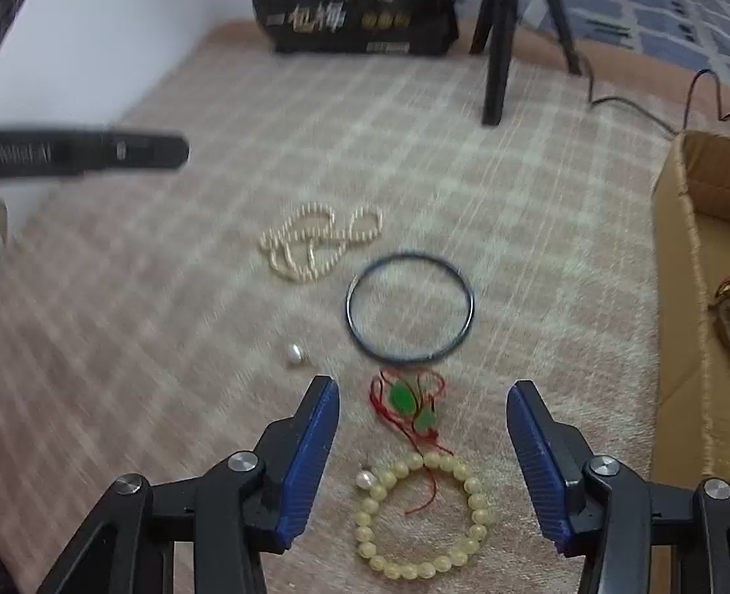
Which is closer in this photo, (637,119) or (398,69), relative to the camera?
(637,119)

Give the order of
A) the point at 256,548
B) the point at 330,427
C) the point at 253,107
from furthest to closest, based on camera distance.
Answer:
the point at 253,107, the point at 330,427, the point at 256,548

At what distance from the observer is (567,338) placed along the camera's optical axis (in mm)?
188

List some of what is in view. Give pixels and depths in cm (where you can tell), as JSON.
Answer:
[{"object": "pink-and-cream checked blanket", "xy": [186, 230], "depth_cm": 29.0}, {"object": "open brown cardboard box", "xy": [675, 230], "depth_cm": 15.8}, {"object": "thin dark round bangle", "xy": [410, 311]}, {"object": "single loose white pearl", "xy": [295, 352], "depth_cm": 21.3}]

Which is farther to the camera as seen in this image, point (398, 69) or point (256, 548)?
point (398, 69)

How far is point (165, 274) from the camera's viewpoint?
271 millimetres

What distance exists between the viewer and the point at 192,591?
158mm

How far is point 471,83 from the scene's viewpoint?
0.324 metres

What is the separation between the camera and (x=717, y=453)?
0.129 m

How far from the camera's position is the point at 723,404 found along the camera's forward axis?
0.463 feet

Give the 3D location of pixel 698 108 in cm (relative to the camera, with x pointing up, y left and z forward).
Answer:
(18.2, -31.6, 25.8)

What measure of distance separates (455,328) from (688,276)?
0.119m

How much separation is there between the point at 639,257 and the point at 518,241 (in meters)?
0.076

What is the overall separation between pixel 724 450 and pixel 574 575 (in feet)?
0.318

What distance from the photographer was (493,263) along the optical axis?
0.220 m

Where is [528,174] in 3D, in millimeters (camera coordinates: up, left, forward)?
(83, -110, 250)

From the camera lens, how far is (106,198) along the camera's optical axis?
348 millimetres

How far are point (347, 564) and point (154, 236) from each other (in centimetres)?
27.2
